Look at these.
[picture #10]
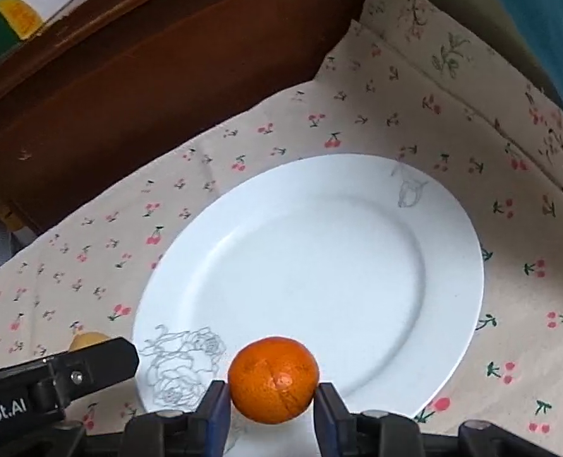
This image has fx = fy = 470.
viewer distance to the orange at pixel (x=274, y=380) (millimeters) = 138
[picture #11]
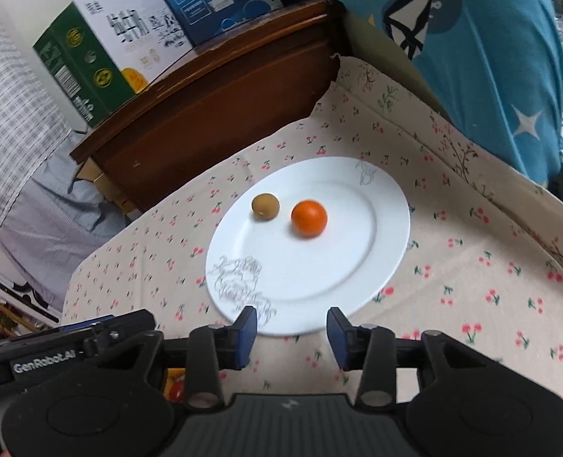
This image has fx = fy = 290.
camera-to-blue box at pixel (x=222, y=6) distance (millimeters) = 471
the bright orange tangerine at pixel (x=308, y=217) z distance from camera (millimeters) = 263
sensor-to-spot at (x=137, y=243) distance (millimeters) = 412
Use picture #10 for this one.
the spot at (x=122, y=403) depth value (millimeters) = 261
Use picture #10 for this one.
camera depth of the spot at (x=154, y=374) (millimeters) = 249
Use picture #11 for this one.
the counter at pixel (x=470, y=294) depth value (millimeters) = 176
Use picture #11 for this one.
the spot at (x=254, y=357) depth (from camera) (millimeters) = 223
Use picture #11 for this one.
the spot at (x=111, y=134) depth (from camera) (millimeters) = 396
